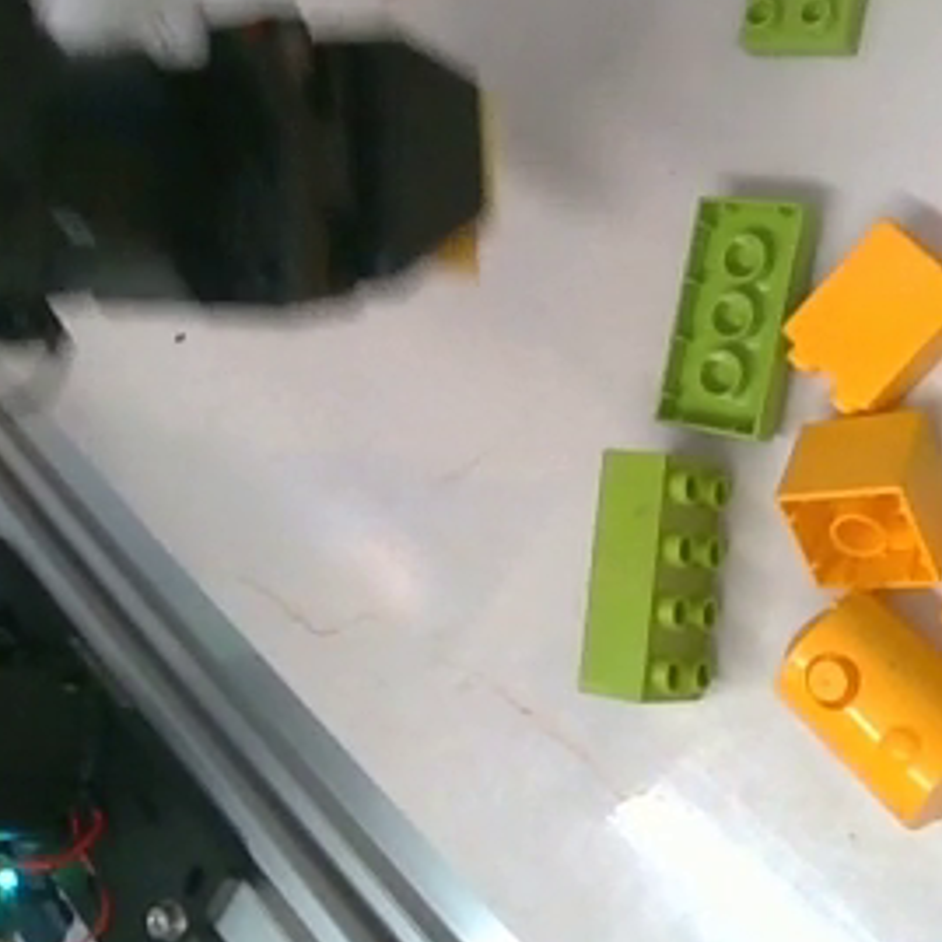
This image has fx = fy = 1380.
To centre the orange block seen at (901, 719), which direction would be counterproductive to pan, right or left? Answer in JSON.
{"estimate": "left"}
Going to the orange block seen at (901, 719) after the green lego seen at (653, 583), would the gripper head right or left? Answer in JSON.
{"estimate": "right"}
